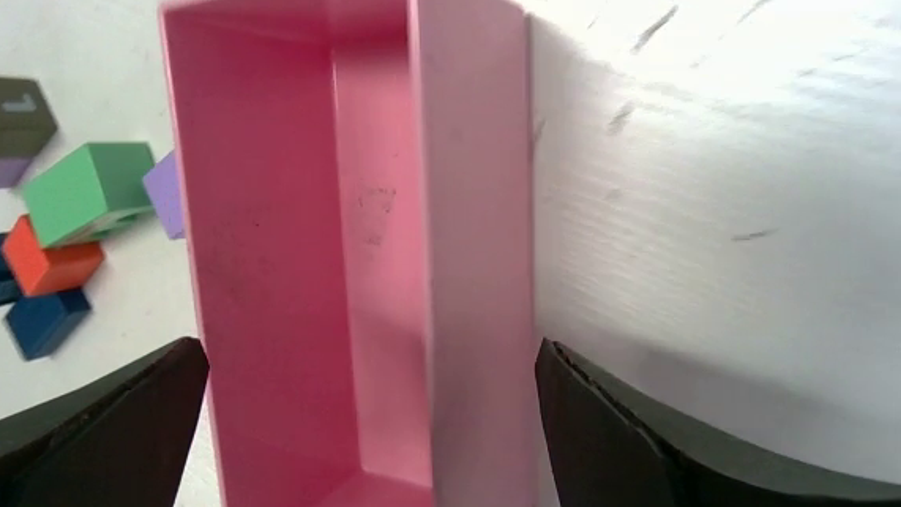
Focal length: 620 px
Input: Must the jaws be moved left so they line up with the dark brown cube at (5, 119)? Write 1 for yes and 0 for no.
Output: 1
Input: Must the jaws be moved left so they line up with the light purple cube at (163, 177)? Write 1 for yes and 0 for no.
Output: 1
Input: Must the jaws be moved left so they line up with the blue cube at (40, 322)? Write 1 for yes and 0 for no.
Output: 1
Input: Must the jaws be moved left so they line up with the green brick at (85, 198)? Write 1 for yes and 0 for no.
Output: 1
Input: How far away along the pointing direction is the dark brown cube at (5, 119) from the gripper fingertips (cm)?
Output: 15.9 centimeters
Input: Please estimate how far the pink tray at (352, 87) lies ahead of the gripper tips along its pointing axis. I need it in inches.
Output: 4.1 inches
